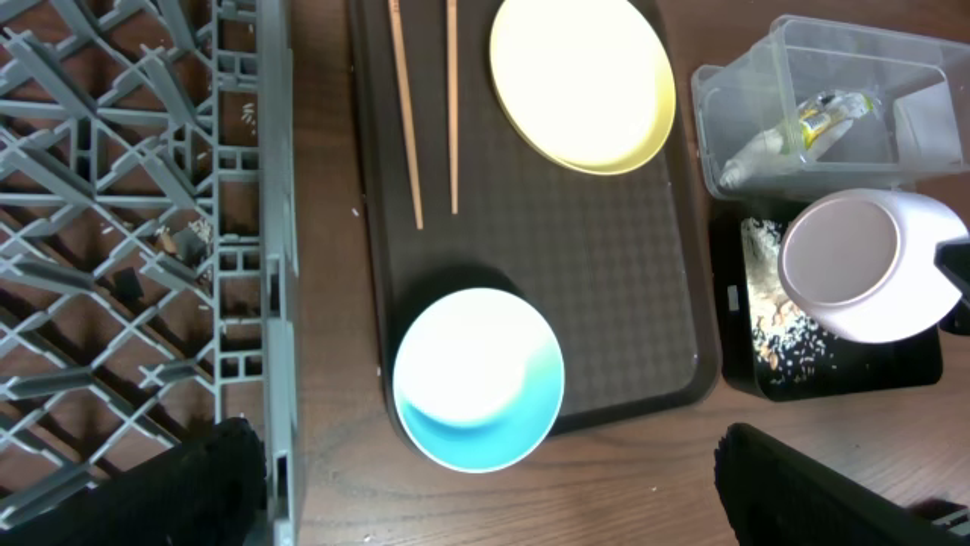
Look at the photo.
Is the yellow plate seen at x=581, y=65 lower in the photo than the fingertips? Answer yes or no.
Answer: no
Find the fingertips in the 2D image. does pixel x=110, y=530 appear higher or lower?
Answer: lower
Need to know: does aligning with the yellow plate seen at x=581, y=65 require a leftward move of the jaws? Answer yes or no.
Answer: no
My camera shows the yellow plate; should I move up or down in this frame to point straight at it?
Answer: up
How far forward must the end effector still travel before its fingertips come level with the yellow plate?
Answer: approx. 41.1 centimeters
